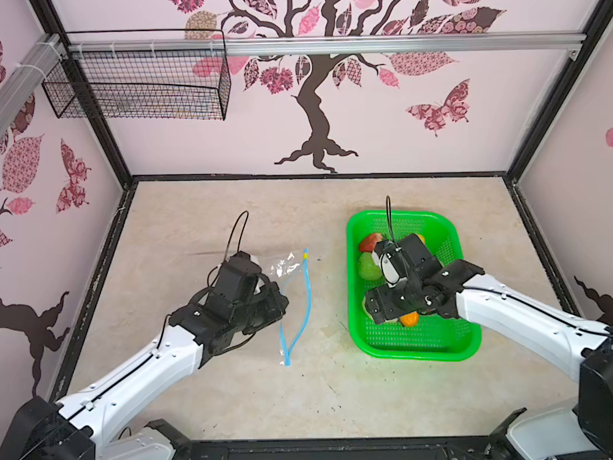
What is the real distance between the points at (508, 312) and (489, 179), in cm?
80.0
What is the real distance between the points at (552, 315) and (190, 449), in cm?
60.5
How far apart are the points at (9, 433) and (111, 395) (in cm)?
9.8
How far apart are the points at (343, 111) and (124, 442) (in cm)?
89.5
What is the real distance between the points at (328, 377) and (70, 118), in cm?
78.8
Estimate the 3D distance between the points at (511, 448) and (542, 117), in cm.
82.6
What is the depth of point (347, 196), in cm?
119.7
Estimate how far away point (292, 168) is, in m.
1.256
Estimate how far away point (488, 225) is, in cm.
111.9
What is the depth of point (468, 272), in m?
0.618
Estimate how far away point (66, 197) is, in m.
0.987
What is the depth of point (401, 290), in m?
0.749
